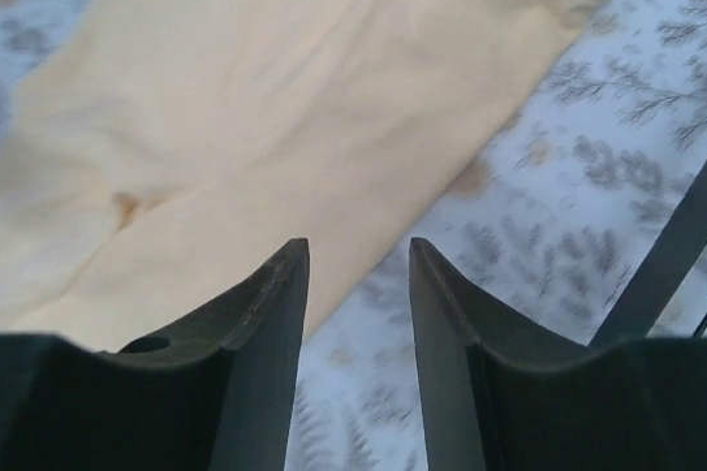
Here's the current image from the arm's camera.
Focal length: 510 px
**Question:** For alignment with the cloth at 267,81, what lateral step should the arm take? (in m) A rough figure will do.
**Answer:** left by 0.06 metres

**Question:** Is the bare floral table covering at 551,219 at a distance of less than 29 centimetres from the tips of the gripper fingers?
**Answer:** yes

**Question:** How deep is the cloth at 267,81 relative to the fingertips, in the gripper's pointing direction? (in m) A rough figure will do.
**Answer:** about 0.16 metres

